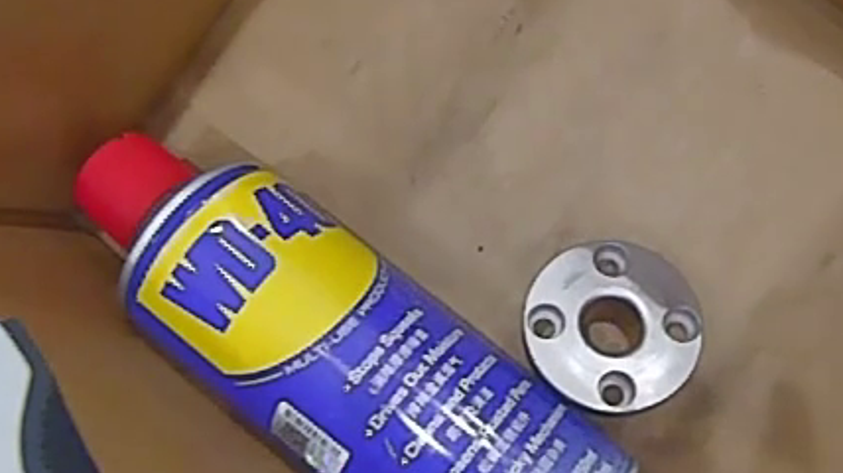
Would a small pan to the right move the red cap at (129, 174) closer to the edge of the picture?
yes
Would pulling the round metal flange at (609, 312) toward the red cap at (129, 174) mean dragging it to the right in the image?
no
